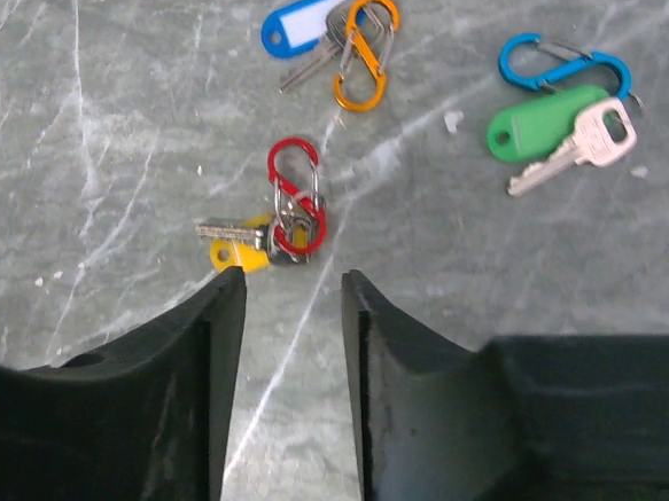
If you slide a sheet of paper up over the printed photo from its bottom edge, which of the green-tagged key @ (543, 128) or the orange clip @ (362, 52) gets hidden first?
the green-tagged key
With a dark bar growing down from the image's top, would the green-tagged key @ (543, 128) stay uncovered longer than the blue-tagged key @ (304, 23)?
yes
If paper is unrolled rightward across the image from beyond both, which of the yellow-tagged key @ (235, 252) or the blue clip @ (560, 62) vanishes under it second?
the blue clip
Is the gripper's right side, from the camera's view, the side facing the green-tagged key @ (543, 128)?
yes
If the yellow-tagged key @ (235, 252) and the orange clip @ (362, 52) traded places in a tray, with the yellow-tagged key @ (235, 252) moving to where the orange clip @ (362, 52) is, which way in the image would the yellow-tagged key @ (235, 252) move, left or right?
right
